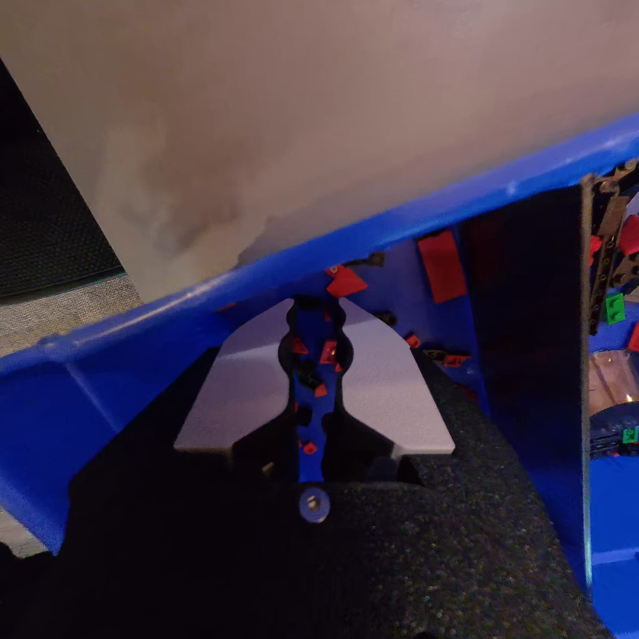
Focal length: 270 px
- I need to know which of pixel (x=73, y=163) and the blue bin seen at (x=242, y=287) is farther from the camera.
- The more distant is pixel (x=73, y=163).
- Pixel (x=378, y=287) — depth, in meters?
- 0.143 meters.
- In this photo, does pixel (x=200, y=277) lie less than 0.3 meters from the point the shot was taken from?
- Yes
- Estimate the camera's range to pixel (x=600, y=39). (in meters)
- Roughly 0.105 meters.
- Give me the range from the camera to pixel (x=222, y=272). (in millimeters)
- The camera is 144 millimeters from pixel (x=222, y=272).
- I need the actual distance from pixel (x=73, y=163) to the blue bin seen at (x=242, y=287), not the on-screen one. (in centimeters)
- Estimated: 14.0 centimeters.
